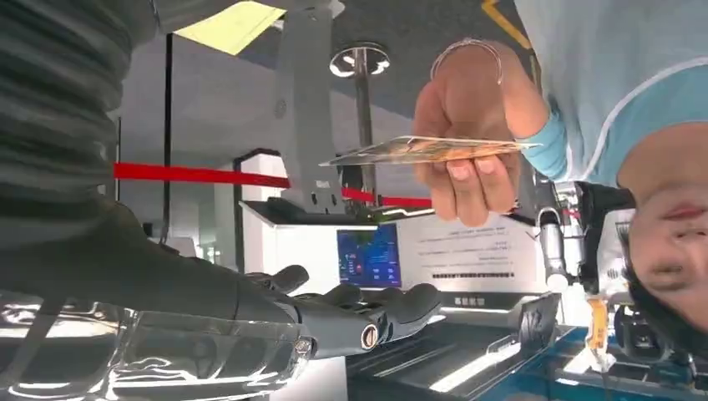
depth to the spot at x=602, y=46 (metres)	0.59
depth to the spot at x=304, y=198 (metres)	1.44
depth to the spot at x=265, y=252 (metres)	3.76
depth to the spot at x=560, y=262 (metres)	1.69
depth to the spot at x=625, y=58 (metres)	0.57
